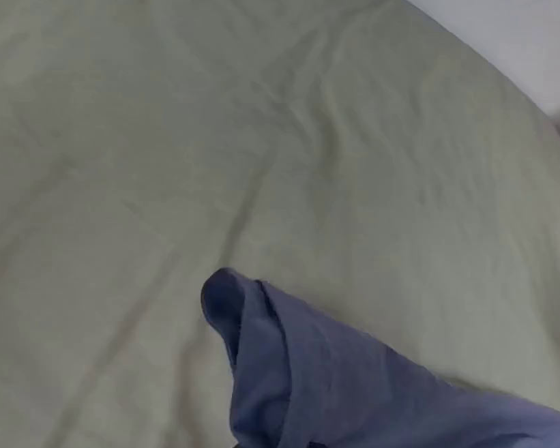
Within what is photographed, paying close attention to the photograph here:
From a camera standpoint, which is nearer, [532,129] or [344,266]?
[344,266]

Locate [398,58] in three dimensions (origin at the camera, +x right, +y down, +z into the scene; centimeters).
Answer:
(16.7, -24.2, 51.5)

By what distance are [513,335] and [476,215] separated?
0.428ft

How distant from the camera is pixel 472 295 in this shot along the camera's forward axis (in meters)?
0.297

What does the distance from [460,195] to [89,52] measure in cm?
36.2

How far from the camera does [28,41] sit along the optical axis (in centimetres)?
23.1

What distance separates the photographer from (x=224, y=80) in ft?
0.971

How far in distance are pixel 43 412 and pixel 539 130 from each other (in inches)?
41.00

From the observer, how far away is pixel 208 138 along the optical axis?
252 millimetres

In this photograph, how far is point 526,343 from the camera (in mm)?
303

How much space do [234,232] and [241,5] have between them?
30.0 cm

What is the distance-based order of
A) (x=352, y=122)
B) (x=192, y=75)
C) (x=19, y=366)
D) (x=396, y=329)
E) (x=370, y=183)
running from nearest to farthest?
(x=19, y=366) → (x=396, y=329) → (x=192, y=75) → (x=370, y=183) → (x=352, y=122)

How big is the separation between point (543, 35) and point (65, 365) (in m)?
1.260

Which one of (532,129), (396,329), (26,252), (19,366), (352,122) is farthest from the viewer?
(532,129)

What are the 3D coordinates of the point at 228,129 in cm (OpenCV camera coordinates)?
(-3.5, -6.7, 26.6)

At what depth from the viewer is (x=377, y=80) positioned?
43.0 centimetres

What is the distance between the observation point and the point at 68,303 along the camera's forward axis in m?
0.157

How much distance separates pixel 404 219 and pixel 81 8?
1.072 feet

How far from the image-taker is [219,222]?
0.717 ft

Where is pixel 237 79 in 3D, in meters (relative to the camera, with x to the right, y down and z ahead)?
(-0.035, -0.119, 0.303)

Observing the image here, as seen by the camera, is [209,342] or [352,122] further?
[352,122]

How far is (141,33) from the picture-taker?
0.939 ft
